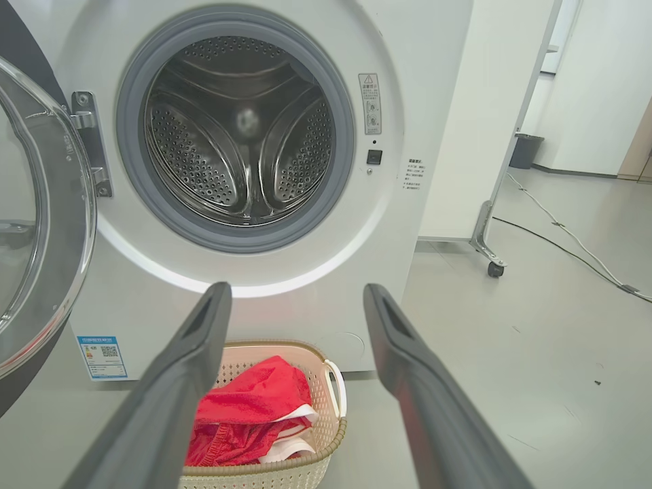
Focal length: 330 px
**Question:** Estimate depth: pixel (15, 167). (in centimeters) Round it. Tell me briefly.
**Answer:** The depth of pixel (15, 167) is 30 cm.

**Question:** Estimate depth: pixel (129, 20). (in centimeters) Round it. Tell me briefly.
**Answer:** The depth of pixel (129, 20) is 39 cm.

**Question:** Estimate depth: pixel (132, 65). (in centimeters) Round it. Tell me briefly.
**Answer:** The depth of pixel (132, 65) is 41 cm.

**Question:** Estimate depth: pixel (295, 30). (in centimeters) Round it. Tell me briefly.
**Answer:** The depth of pixel (295, 30) is 43 cm.

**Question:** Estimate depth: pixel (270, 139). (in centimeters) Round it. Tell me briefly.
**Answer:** The depth of pixel (270, 139) is 54 cm.

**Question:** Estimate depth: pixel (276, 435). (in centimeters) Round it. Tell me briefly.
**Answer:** The depth of pixel (276, 435) is 47 cm.

